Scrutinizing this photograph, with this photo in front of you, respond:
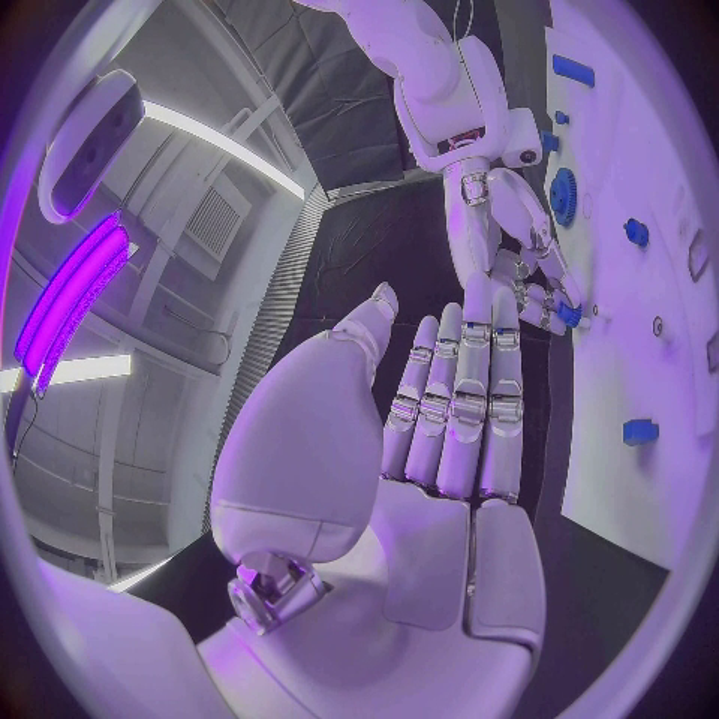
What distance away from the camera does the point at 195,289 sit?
1.597 meters

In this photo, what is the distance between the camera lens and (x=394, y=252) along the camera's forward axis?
0.936m

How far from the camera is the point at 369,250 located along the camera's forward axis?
3.378 feet

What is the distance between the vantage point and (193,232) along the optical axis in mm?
1422

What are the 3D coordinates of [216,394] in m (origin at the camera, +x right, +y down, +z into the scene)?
(-1.448, 0.251, 1.693)

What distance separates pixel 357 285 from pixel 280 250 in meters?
1.330

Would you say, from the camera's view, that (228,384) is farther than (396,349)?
Yes

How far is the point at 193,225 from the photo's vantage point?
139.7 centimetres

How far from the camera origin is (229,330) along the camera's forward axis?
5.783 ft

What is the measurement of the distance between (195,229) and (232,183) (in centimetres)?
57.8

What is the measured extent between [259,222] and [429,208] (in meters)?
1.911

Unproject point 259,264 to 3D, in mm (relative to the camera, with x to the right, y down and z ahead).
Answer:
(-1075, -828, 1868)

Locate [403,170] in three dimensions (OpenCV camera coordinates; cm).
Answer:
(25.9, -97.9, 104.9)

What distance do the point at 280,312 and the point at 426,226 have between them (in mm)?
1142

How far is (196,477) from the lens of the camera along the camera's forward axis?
1560 millimetres

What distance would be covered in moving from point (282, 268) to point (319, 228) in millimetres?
515

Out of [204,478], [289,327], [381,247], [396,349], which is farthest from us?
[204,478]

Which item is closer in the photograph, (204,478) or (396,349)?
(396,349)

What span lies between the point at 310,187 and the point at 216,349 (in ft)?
5.429

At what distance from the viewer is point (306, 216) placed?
5.545 ft

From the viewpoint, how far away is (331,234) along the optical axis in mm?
1255

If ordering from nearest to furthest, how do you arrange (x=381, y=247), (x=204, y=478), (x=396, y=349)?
(x=396, y=349), (x=381, y=247), (x=204, y=478)
